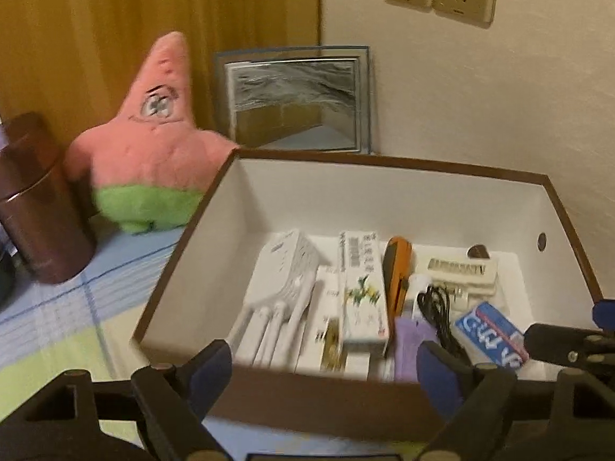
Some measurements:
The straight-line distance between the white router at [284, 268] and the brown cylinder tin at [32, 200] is 29.4 centimetres.
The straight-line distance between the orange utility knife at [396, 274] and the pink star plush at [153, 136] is 30.4 centimetres.
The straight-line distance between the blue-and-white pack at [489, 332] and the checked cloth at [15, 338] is 50.9 centimetres.
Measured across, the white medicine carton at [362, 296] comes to 3.7 centimetres.
